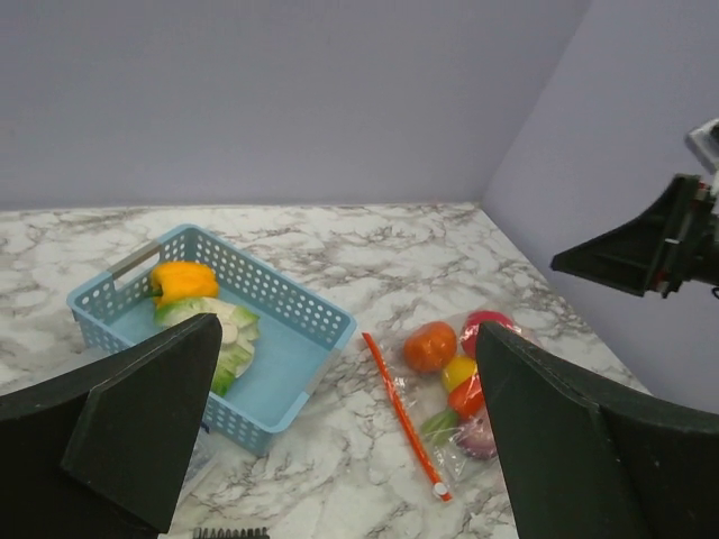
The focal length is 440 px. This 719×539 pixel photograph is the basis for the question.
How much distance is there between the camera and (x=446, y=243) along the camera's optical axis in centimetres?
97.9

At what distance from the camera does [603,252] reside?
1.237 feet

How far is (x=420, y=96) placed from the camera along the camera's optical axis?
856 millimetres

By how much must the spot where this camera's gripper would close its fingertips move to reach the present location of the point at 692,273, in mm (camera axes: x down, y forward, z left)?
(-20, 209, -278)

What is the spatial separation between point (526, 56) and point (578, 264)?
686mm

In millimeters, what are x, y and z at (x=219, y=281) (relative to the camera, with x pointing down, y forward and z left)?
(10, 679, 221)

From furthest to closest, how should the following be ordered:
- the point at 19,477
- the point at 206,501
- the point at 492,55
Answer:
the point at 492,55
the point at 206,501
the point at 19,477

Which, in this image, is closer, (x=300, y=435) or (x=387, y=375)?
(x=300, y=435)

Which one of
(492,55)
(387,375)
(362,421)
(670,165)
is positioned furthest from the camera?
(492,55)

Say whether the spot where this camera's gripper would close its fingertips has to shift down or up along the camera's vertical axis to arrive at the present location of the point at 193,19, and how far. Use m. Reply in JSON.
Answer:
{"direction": "up", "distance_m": 0.373}

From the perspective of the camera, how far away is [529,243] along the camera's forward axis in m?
1.061

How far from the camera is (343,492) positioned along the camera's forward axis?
0.517 m

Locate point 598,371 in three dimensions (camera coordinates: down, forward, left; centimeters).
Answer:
(18.0, 81.7, -44.1)

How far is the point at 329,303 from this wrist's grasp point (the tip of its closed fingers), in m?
0.468

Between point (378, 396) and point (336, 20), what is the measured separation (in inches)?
22.86

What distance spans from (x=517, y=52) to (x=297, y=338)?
0.717 metres

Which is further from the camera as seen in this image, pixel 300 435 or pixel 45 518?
pixel 300 435

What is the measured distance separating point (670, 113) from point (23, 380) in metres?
1.066

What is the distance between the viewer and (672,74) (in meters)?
0.773

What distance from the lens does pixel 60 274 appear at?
61.6cm

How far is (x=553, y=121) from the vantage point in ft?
3.209

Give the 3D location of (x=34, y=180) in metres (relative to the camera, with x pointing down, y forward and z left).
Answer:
(-0.145, 0.666, 0.503)

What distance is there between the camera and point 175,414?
11.5cm

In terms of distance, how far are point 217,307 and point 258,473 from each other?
0.675ft

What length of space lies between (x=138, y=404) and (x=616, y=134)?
99.6 centimetres

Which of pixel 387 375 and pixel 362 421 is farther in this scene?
pixel 387 375

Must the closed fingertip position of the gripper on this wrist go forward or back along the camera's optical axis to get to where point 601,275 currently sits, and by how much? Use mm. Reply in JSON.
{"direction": "forward", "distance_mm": 231}
